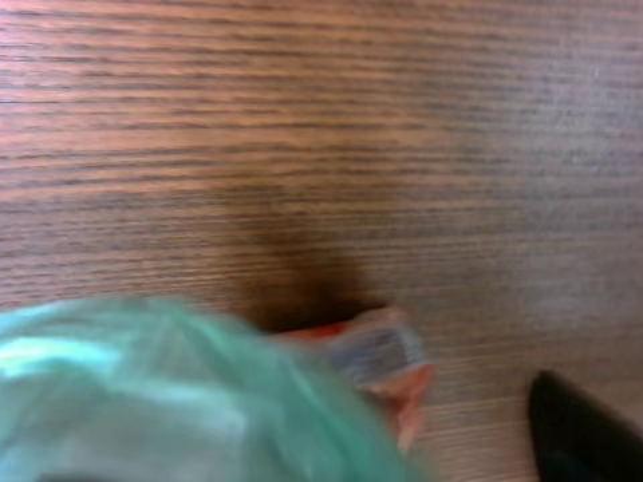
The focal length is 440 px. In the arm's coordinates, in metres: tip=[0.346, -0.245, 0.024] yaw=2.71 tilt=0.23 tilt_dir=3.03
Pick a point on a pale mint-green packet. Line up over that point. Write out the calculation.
Pale mint-green packet: pixel (102, 388)
Going straight down, the gripper lands at: (325, 313)
Error right in the image ≈ -0.061 m
Error up in the image ≈ -0.013 m
Image right, in the arm's axes = (cos(yaw), sin(yaw)) = (cos(2.71), sin(2.71)) = (-0.908, 0.418)
Image up, in the arm's axes = (-sin(yaw), cos(yaw)) = (-0.418, -0.908)
Move = error right * image right + error up * image up = -0.061 * (-0.908, 0.418) + (-0.013) * (-0.418, -0.908) = (0.061, -0.014) m
Target = tip + move = (0.346, -0.245) + (0.061, -0.014) = (0.407, -0.259) m
Distance to move = sqrt(0.061^2 + (-0.014)^2) = 0.063 m
Lined up to begin with (within 0.02 m)? 0.063 >= 0.02, so no
